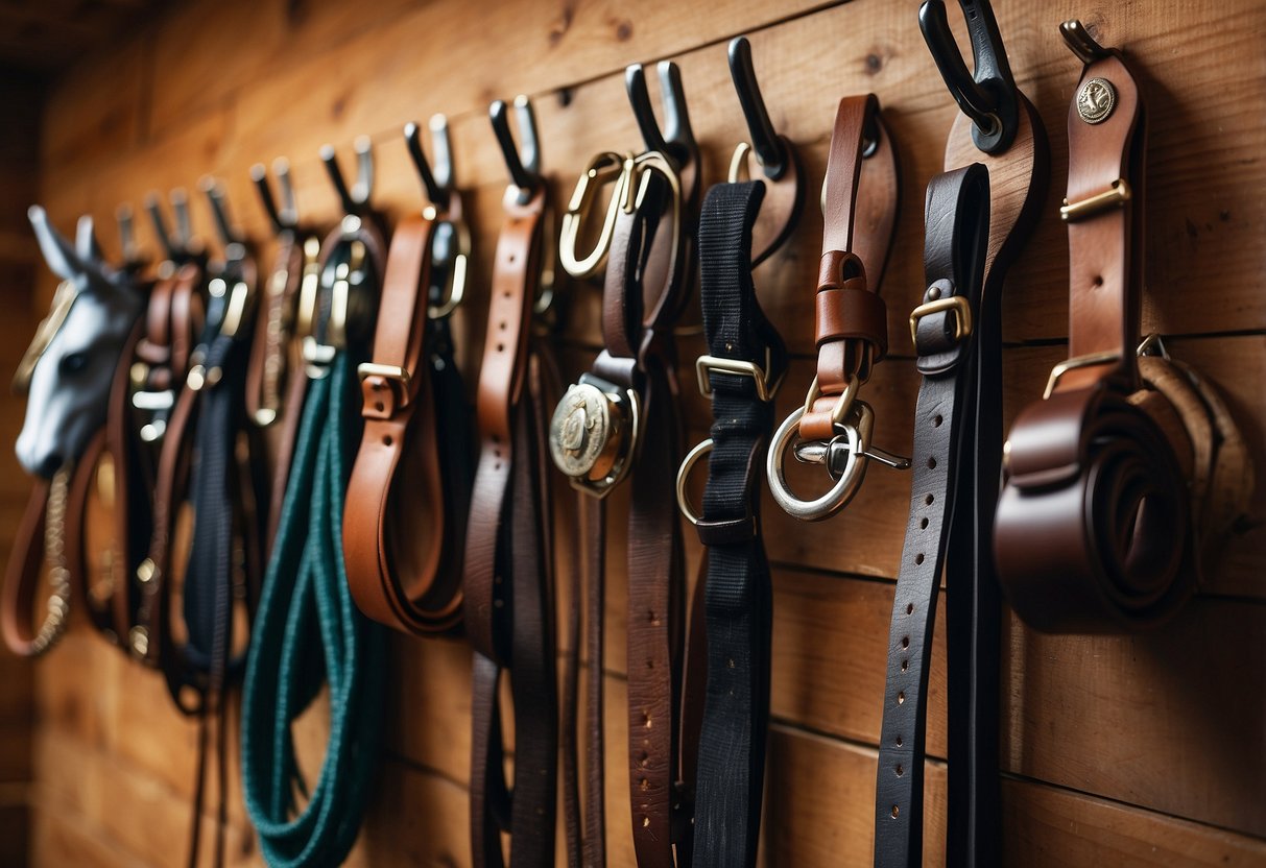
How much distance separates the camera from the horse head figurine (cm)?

138.6

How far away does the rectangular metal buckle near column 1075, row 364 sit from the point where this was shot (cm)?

75.7

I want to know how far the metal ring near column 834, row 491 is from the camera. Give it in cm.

80.9

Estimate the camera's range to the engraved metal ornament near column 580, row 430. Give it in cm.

94.3

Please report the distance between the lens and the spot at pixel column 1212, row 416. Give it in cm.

76.8

